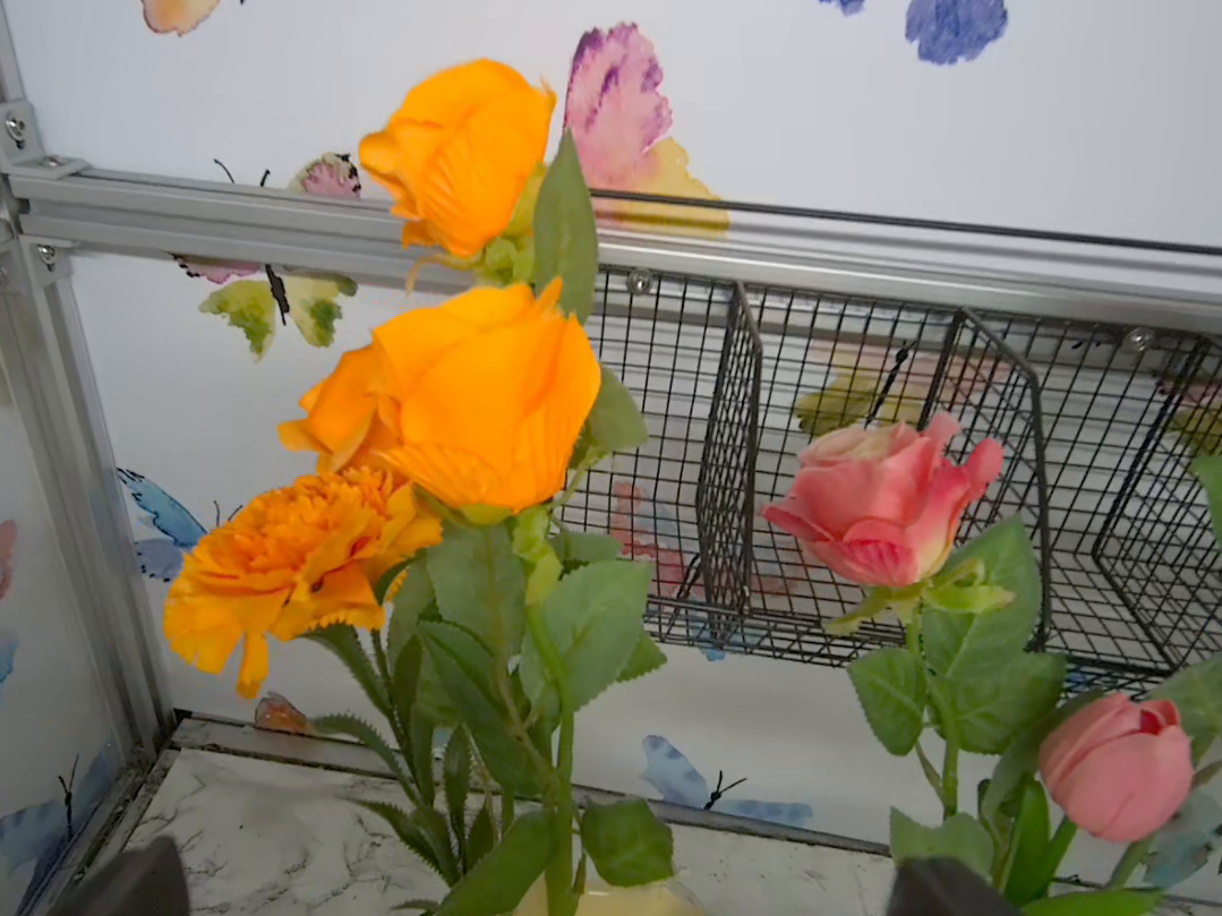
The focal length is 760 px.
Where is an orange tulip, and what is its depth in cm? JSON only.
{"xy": [459, 150], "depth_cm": 25.2}
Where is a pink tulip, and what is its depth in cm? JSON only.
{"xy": [1116, 759], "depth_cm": 24.1}
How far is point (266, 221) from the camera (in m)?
0.389
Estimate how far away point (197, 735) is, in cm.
59.8
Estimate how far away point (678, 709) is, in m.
0.556
